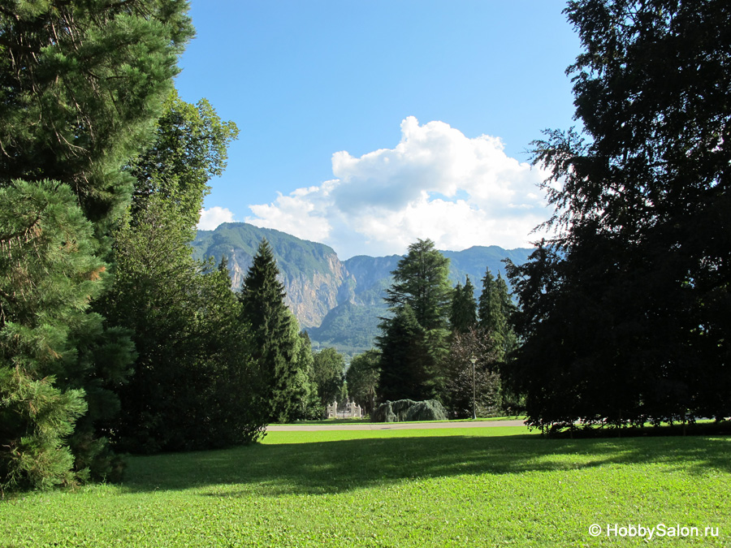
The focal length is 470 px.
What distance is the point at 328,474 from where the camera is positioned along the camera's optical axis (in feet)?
25.3

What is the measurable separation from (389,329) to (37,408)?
3659 centimetres

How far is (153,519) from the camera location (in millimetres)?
5160

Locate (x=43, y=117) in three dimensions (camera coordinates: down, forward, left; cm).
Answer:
(-208, 626, 427)

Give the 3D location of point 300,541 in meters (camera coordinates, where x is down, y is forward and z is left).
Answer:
(2.47, 4.36, 0.60)

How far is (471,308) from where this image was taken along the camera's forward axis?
1887 inches

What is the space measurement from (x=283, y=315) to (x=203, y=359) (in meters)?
26.4

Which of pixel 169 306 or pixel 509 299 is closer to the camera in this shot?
pixel 169 306

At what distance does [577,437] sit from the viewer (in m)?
13.5

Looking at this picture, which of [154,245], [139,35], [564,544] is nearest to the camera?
[564,544]

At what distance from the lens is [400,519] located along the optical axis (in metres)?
4.89

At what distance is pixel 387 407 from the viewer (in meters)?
32.2

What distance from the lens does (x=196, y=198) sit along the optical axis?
22.2 metres

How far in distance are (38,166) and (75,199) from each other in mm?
921

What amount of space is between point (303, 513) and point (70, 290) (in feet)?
12.3

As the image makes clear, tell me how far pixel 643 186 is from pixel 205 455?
14.2 meters

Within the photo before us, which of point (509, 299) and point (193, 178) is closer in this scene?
point (193, 178)

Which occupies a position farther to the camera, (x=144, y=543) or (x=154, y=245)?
(x=154, y=245)

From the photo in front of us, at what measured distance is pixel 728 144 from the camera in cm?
1211

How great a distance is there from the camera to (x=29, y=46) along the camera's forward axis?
20.4 ft

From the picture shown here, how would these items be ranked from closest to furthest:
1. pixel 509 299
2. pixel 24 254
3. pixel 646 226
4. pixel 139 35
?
pixel 24 254
pixel 139 35
pixel 646 226
pixel 509 299

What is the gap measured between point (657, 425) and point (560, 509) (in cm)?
1020

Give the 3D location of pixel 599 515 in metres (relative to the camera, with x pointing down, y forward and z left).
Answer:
(2.48, 4.87, -2.40)
